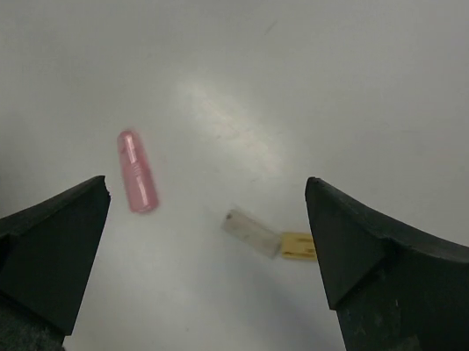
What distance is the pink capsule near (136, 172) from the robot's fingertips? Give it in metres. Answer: From the fingertips, the distance to the pink capsule near (136, 172) comes to 0.216 metres.
